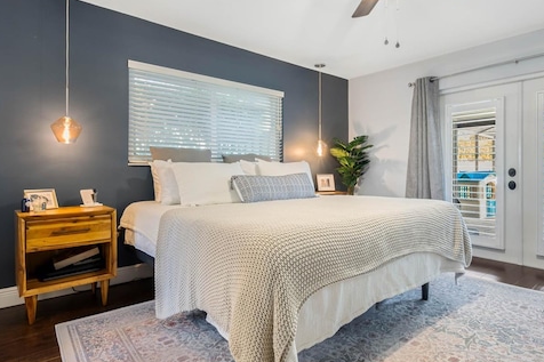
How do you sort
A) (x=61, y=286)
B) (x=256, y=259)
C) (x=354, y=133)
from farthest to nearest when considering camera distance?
(x=354, y=133) > (x=61, y=286) > (x=256, y=259)

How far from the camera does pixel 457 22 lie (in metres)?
3.10

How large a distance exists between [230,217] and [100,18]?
7.85 feet

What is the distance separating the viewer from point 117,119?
118 inches

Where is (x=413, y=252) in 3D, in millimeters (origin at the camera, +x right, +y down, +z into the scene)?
(933, 469, 2098)

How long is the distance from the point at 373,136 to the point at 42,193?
4241 mm

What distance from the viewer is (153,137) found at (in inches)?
127

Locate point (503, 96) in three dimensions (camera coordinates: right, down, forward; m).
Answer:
(2.72, -1.00, 3.60)

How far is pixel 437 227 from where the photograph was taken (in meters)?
2.32

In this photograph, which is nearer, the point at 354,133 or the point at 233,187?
the point at 233,187

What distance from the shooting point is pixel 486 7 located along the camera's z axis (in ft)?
9.16

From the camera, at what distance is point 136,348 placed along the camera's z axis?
195 cm

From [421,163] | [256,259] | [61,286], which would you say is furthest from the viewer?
[421,163]

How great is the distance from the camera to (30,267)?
2533 mm

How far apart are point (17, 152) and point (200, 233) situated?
6.13 feet

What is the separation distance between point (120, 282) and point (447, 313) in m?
2.80

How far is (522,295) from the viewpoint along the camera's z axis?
2682 millimetres

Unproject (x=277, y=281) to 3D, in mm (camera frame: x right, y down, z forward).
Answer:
(22, 396, 1284)

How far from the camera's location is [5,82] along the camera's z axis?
8.10ft

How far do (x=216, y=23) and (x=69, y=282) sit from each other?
2648 mm

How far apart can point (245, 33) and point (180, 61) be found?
2.54ft

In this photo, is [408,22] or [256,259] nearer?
[256,259]

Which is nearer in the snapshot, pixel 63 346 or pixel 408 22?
pixel 63 346
